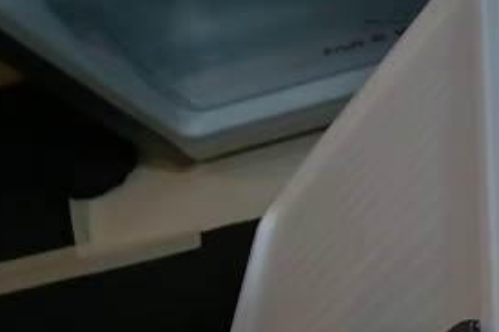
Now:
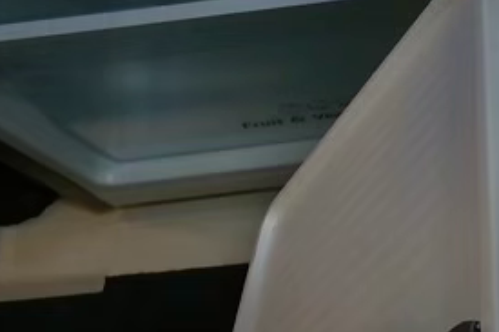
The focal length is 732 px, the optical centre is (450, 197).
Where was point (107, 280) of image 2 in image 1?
[202, 235]
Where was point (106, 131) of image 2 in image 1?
[189, 78]
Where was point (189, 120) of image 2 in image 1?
[271, 54]
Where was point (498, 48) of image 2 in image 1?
moved
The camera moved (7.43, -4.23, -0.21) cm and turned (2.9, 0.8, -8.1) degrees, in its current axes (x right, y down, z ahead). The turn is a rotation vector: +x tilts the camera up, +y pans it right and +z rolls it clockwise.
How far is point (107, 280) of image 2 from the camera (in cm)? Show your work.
Same point in image 1: (202, 235)
Lens distortion: small
Without the rotation = (202, 235) rotated by (-2.9, -0.8, 8.1) degrees = (184, 236)
Disparity in x = 184 - 107 = 77 px
Pixels from centre = 184 - 450 = -266 px
Depth = (focal length × move right - pixels from centre × move ahead) / disparity = (732 × 7.43 - (-266) × (-0.21)) / 77 = (5438.76 - 55.86) / 77 = 5382.9 / 77 = 69.9 cm
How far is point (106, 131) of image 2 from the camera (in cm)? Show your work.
Same point in image 1: (189, 78)
Lens distortion: small
Without the rotation = (189, 78) rotated by (-2.9, -0.8, 8.1) degrees = (196, 79)
Disparity in x = 196 - 106 = 90 px
Pixels from centre = 196 - 450 = -254 px
Depth = (focal length × move right - pixels from centre × move ahead) / disparity = (732 × 7.43 - (-254) × (-0.21)) / 90 = (5438.76 - 53.34) / 90 = 5385.42 / 90 = 59.8 cm
